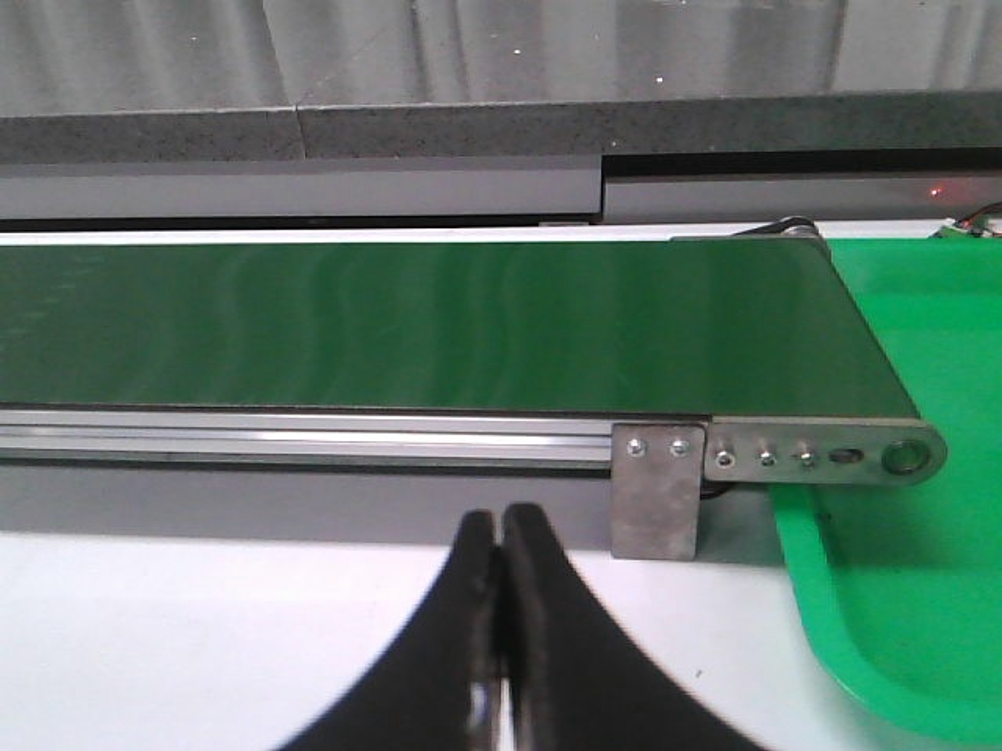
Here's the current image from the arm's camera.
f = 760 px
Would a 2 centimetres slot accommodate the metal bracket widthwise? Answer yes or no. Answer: No
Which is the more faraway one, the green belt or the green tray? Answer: The green belt
